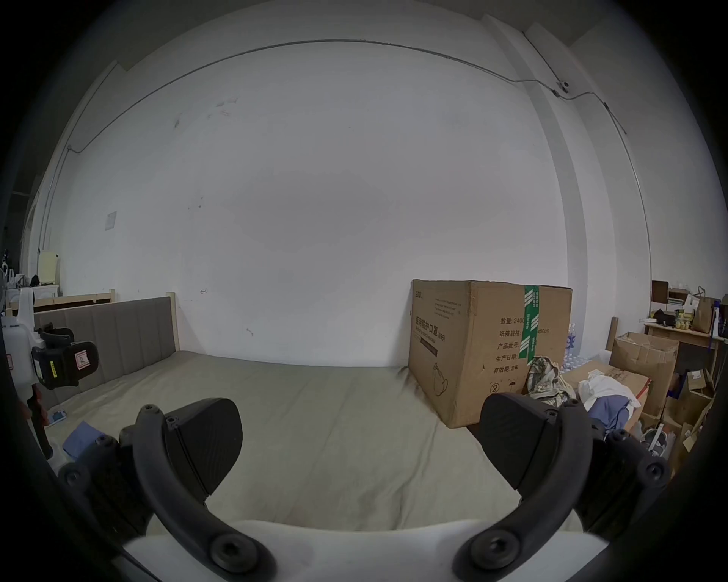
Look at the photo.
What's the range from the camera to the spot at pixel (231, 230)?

43.3 inches

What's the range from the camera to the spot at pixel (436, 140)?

45.1 inches

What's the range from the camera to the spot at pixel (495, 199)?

47.0 inches

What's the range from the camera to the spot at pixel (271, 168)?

43.1 inches

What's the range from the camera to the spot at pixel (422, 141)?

44.9 inches

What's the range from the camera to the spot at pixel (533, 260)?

49.0 inches

